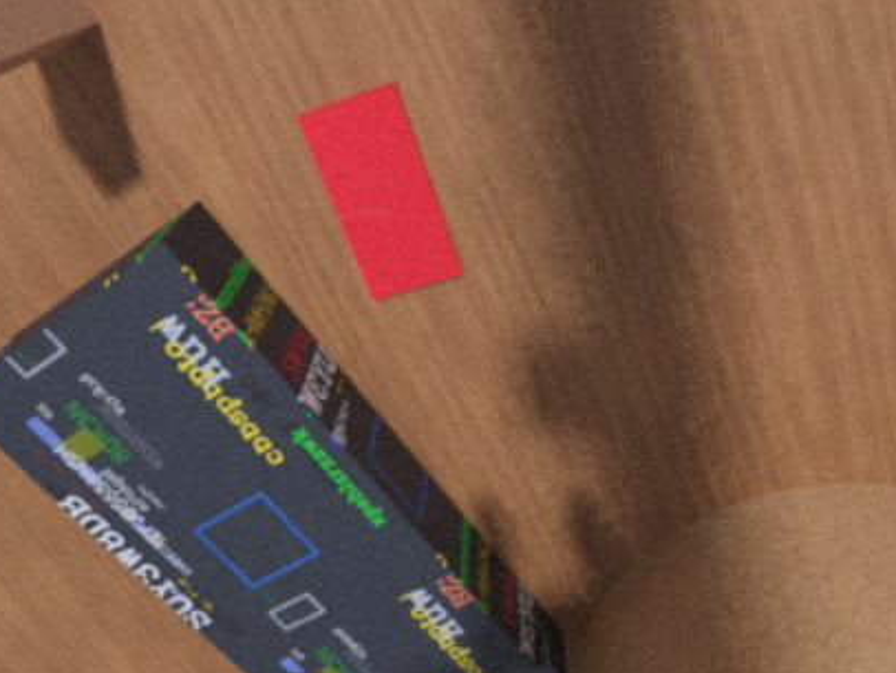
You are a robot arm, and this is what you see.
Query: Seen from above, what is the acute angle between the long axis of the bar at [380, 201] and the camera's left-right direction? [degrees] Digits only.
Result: 71
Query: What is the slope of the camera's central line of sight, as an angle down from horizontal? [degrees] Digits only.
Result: 62
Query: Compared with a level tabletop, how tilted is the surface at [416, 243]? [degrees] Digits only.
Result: 0
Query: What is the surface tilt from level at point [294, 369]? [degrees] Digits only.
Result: 90
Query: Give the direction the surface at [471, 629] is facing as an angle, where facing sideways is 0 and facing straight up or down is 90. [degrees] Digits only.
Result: 90
